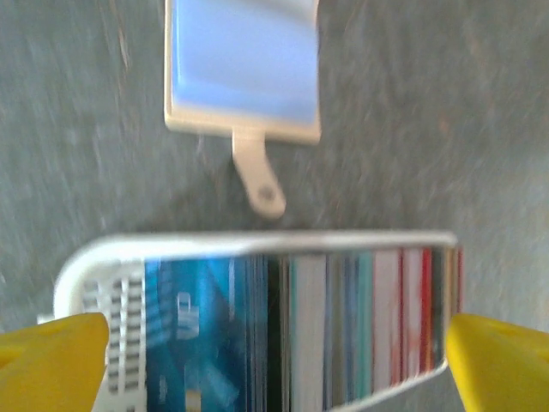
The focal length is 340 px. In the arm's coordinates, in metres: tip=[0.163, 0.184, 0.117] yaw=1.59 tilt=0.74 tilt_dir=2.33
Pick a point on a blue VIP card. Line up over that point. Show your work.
Blue VIP card: at (204, 304)
Where the gripper would land: (182, 277)
Gap right in the image ≈ 0.009 m
Gap up in the image ≈ -0.013 m
Image right, in the arm's axes = (cos(yaw), sin(yaw)) = (cos(1.59), sin(1.59)) = (-0.019, 1.000)
Image up, in the arm's axes = (-sin(yaw), cos(yaw)) = (-1.000, -0.019)
Move = gap right * image right + gap up * image up = 0.009 * (-0.019, 1.000) + (-0.013) * (-1.000, -0.019) = (0.013, 0.009) m
Goal = tip + move = (0.163, 0.184) + (0.013, 0.009) = (0.176, 0.193) m
Distance to move = sqrt(0.013^2 + 0.009^2) = 0.016 m
Lined up before the move (within 0.02 m)? 0.016 < 0.02, so yes
